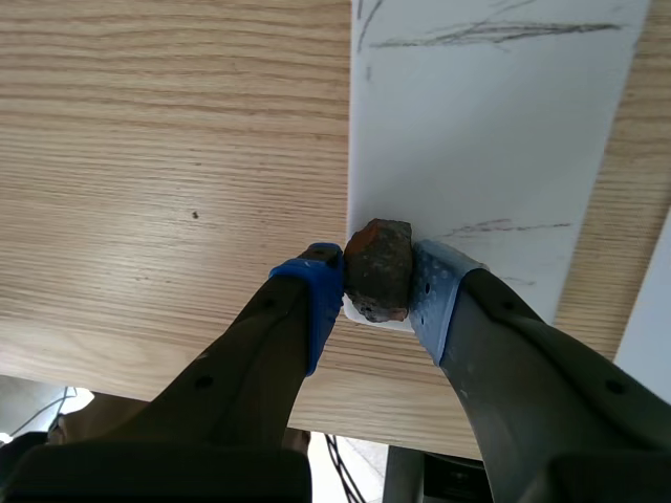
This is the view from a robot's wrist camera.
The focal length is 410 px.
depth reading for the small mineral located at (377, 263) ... 0.124 m
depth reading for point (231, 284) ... 0.146 m
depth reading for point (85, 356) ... 0.179 m
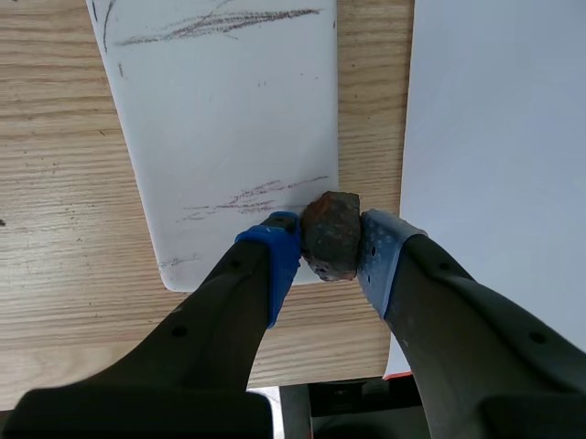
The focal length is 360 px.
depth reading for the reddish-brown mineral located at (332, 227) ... 0.123 m
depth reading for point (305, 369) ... 0.163 m
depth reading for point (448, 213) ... 0.130 m
